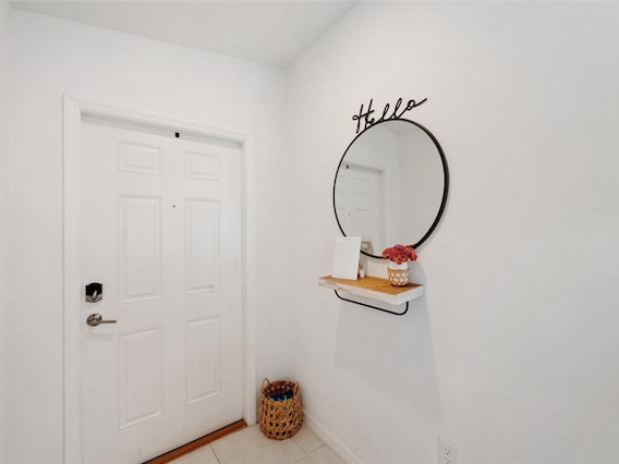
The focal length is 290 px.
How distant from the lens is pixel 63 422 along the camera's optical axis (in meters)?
1.45

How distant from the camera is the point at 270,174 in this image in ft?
6.68

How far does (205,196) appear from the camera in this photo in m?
1.87

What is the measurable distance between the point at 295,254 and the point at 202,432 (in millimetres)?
1296

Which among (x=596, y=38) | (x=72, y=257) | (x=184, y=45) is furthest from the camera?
(x=184, y=45)

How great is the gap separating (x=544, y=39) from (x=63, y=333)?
7.69 feet

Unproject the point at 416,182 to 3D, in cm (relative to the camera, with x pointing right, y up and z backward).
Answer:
(46, 21, -123)

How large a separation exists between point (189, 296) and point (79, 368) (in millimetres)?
618

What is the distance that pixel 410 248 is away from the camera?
3.90 feet

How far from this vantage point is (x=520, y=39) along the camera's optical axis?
37.1 inches

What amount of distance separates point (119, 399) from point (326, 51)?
7.75 feet

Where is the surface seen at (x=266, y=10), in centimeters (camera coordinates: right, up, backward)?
(-23, 119, -153)

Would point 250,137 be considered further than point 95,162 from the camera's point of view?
Yes

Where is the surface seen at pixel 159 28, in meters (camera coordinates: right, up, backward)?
(-0.85, 1.16, -1.63)

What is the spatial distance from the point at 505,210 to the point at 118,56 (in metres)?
2.08

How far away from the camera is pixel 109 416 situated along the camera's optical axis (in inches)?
62.6

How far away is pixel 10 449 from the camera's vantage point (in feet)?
4.35

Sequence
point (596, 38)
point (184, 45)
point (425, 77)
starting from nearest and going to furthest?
1. point (596, 38)
2. point (425, 77)
3. point (184, 45)

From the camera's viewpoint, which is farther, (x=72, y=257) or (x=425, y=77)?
(x=72, y=257)

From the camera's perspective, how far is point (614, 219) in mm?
779

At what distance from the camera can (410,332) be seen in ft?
4.20

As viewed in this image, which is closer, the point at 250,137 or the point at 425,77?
the point at 425,77

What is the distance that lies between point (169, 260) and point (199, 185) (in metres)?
0.51
